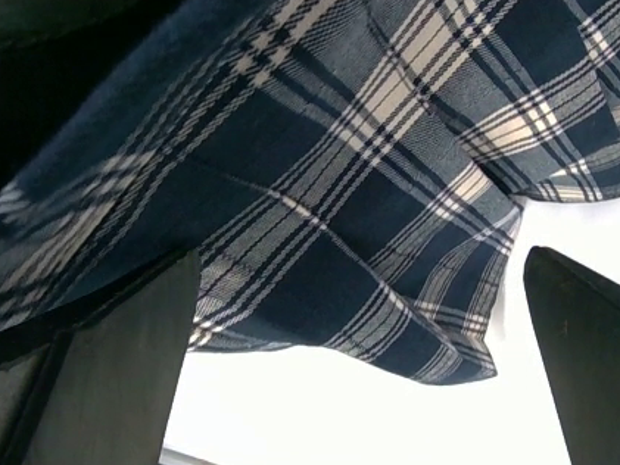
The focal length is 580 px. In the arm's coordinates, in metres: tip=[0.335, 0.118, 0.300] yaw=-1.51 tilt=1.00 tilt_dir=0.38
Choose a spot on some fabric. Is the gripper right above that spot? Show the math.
Fabric: pixel (424, 59)
Spot straight below the gripper: (546, 230)
Offset right in the image: about 0.010 m (measured parallel to the ground, though from here the point appears left of the landing spot)
Offset up in the image: about 0.058 m
Image right, in the arm's axes = (cos(yaw), sin(yaw)) = (cos(-1.51), sin(-1.51)) = (0.061, -0.998)
Image up, in the arm's axes = (-sin(yaw), cos(yaw)) = (0.998, 0.061)
Move = offset right * image right + offset up * image up = 0.010 * (0.061, -0.998) + 0.058 * (0.998, 0.061) = (0.058, -0.006) m
New position = tip + move = (0.335, 0.118) + (0.058, -0.006) = (0.393, 0.112) m
Distance to move = sqrt(0.058^2 + (-0.006)^2) = 0.058 m
Lined up (within 0.02 m)? 0.058 >= 0.02, so no
